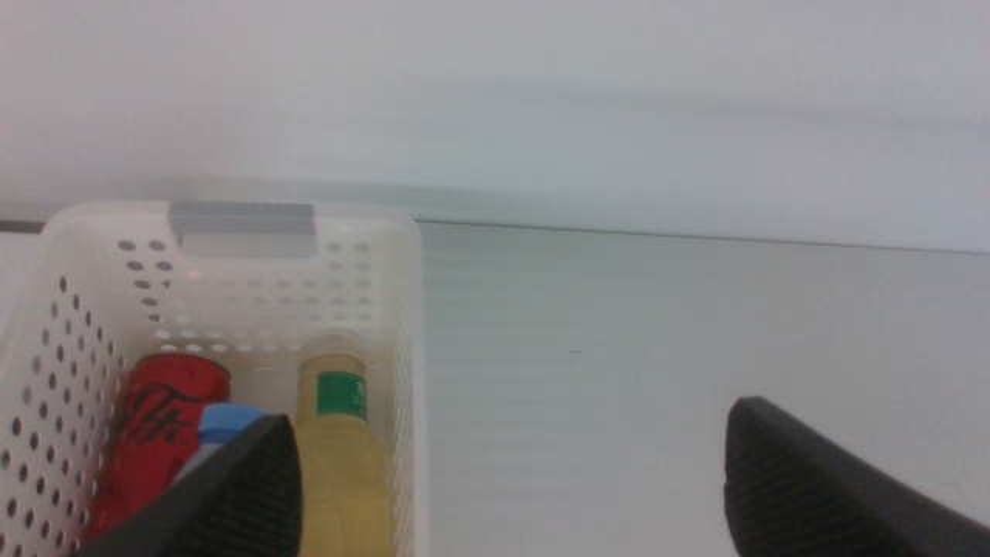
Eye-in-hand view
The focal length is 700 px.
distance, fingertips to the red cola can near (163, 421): 33 centimeters
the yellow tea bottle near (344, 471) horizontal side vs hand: Left
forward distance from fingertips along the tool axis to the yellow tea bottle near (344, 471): 20 centimeters
